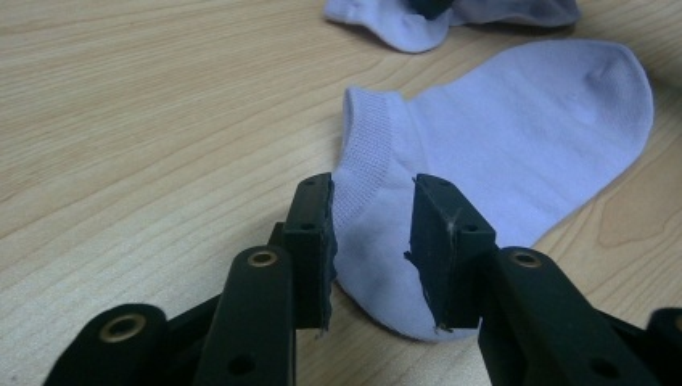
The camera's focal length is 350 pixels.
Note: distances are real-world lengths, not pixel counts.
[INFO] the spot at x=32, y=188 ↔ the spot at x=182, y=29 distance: 10 centimeters
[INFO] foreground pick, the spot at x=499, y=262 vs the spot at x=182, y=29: The spot at x=499, y=262
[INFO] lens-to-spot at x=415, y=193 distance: 10 centimeters
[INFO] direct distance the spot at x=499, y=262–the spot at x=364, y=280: 5 centimeters
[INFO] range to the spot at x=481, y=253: 7 centimeters
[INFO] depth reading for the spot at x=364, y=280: 11 centimeters
